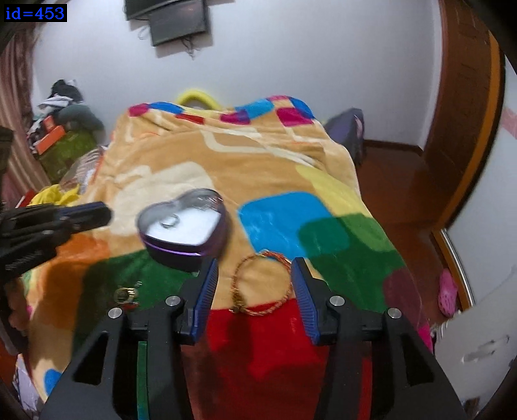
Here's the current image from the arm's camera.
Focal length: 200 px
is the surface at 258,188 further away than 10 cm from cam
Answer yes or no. Yes.
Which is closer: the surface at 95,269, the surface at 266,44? surface at 95,269
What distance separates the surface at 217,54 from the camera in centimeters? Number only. 100.4
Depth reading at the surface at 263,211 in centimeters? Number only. 23.6
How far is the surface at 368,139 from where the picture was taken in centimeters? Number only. 144.7
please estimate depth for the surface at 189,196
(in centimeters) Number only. 23.1
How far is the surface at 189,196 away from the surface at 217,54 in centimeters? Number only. 130.7
